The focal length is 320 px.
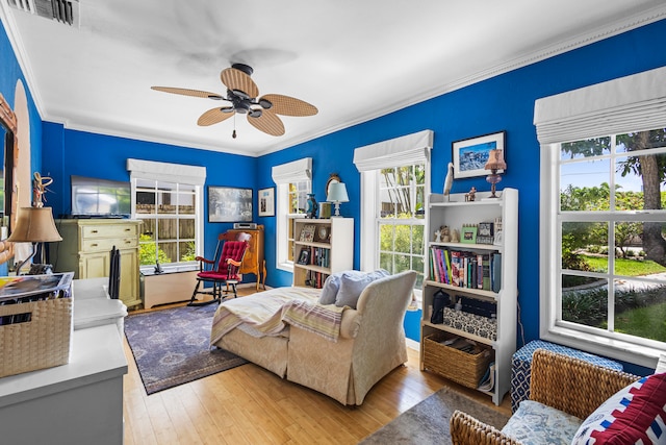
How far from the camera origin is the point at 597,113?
6.91 ft

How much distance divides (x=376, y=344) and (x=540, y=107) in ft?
6.97

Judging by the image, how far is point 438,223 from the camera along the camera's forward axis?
3.00 metres

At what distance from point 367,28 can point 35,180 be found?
3.72m

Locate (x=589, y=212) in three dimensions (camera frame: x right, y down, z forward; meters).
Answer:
(1.83, -0.07, 2.31)

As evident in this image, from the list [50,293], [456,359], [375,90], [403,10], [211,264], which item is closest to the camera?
[50,293]

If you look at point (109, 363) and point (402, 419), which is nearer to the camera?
point (109, 363)

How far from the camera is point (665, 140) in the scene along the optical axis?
2021 millimetres

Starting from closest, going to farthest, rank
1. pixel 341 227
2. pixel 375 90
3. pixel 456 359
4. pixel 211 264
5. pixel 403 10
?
pixel 403 10
pixel 456 359
pixel 375 90
pixel 341 227
pixel 211 264

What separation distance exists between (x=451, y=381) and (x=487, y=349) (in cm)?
40

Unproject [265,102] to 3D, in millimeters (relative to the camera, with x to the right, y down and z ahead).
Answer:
(-538, -959, 2590)

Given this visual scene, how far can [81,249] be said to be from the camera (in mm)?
4023

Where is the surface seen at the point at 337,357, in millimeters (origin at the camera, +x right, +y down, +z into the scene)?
(33, 952, 2273)

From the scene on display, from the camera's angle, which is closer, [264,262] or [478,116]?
[478,116]

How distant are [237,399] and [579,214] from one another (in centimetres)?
282

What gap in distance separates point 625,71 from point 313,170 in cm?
343

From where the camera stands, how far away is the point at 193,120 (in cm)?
421

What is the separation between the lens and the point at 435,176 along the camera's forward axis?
3148 mm

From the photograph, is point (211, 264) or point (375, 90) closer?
point (375, 90)

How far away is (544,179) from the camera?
239 cm

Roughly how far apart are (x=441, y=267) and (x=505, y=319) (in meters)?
0.60

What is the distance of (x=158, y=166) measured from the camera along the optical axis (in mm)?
5008

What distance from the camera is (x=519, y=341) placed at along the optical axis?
2541mm
